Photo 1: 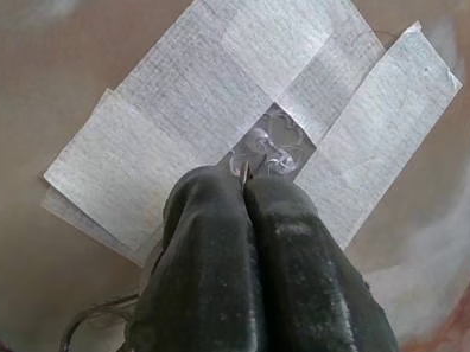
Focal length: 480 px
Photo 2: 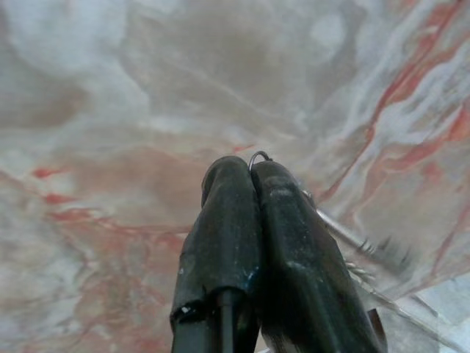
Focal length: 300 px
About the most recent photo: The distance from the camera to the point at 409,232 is 14.3 in.
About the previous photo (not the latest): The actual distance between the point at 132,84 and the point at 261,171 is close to 1.7 in.
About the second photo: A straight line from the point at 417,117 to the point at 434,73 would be 1.5 in long.
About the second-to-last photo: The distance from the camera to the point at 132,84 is 4.1 in.
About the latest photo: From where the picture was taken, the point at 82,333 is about 11.6 in away.
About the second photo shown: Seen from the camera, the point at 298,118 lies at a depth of 8.5 in.
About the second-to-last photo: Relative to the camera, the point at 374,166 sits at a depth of 5.8 in.
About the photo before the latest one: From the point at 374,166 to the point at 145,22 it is 3.2 in.
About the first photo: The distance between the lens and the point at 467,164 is 6.5 in.
